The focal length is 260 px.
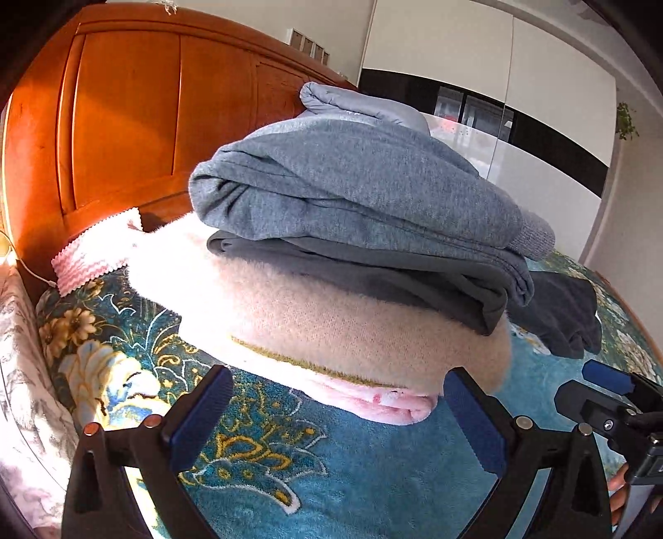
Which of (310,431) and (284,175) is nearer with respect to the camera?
(284,175)

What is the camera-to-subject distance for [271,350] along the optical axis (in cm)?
16.4

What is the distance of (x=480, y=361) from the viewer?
14.1 centimetres

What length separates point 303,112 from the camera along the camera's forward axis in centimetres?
77.1

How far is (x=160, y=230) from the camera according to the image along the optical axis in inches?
7.56

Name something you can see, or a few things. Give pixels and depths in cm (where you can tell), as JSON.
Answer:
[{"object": "loose dark garment", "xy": [560, 311]}, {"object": "fluffy pink-cream garment", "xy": [332, 332], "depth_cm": 15.4}, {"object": "blue floral bed cover", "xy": [373, 464], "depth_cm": 18.8}, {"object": "grey-blue sweatshirt", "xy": [352, 183], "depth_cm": 13.6}, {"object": "dark grey garment", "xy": [373, 278], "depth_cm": 16.3}, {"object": "pink zigzag cloth", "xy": [91, 253]}]

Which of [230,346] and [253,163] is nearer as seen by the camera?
[253,163]

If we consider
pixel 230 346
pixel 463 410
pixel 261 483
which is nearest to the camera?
pixel 463 410

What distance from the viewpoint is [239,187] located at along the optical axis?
0.512ft

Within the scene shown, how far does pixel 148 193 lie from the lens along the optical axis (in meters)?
0.433

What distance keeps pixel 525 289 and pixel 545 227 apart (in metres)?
0.051

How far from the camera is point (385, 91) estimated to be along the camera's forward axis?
1.401 m

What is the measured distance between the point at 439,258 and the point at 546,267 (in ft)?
3.366

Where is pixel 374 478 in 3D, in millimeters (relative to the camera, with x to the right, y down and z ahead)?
(34, 161, 177)

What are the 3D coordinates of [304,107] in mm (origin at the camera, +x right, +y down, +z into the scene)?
(-119, -716, 799)

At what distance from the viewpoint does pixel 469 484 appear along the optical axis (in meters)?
0.170

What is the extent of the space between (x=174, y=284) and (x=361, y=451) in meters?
0.210

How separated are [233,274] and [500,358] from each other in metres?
0.195
